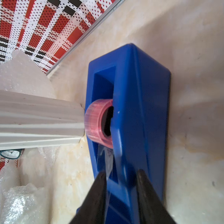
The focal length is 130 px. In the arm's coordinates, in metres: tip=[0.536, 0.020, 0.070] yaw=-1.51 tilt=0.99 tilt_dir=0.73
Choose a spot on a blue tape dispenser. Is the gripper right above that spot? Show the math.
Blue tape dispenser: at (133, 96)
Going straight down, the gripper lands at: (120, 182)
Gap right in the image ≈ 0.018 m
Gap up in the image ≈ 0.057 m
Image right, in the arm's axes = (cos(yaw), sin(yaw)) = (cos(-1.51), sin(-1.51)) = (0.061, -0.998)
Image up, in the arm's axes = (-sin(yaw), cos(yaw)) = (0.998, 0.061)
Move = gap right * image right + gap up * image up = 0.018 * (0.061, -0.998) + 0.057 * (0.998, 0.061) = (0.058, -0.014) m
Target = tip + move = (0.536, 0.020) + (0.058, -0.014) = (0.594, 0.006) m
Length of the move = sqrt(0.058^2 + (-0.014)^2) = 0.060 m
Lined up (within 0.02 m)? 0.060 >= 0.02, so no
